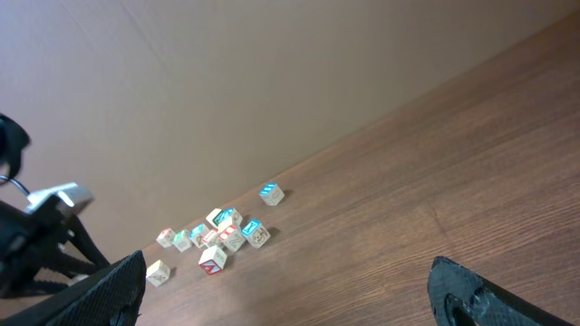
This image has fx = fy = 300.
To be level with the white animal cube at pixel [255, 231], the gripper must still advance 0.301 metres.
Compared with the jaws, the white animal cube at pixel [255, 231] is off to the left.
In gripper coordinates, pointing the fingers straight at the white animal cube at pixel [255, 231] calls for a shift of 0.052 metres to the left and 0.217 metres down.
